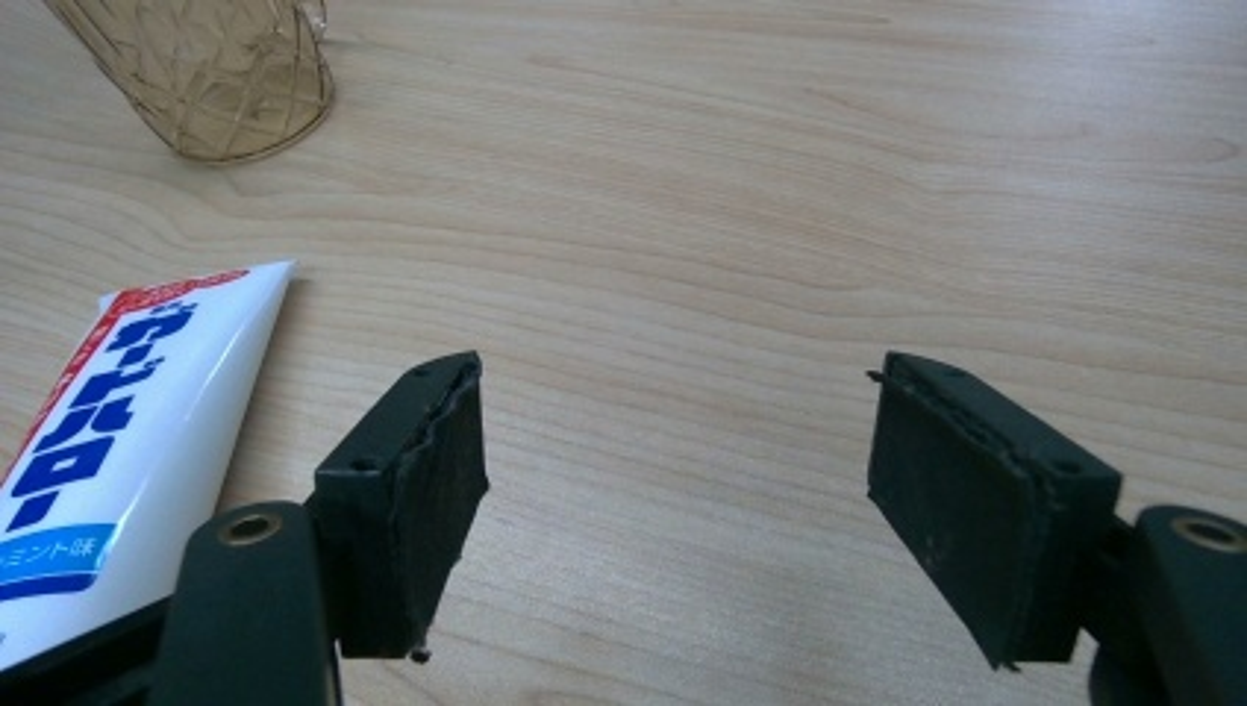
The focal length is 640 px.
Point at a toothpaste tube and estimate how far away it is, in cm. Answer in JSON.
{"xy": [110, 483], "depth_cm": 13.5}
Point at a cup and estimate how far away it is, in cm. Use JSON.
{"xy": [213, 66], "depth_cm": 22.4}
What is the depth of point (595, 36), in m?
0.280
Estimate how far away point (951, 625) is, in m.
0.134
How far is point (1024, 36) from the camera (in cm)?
25.5
